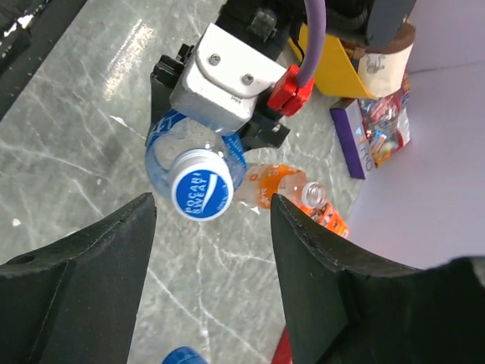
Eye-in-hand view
If a radar at the camera scanned the scene, which of the blue-labelled bottle near (195,164) or the orange bottle near (265,179) would give the shorter echo delay?
The blue-labelled bottle
Would `dist(the orange bottle near (265,179)) < dist(the blue-labelled bottle near (195,164))` evaluate to true, with dist measured from the camera?
No
After mirroring the image left-to-right, on which side of the gripper, right or left, would the orange bottle near (265,179) sit?
Left
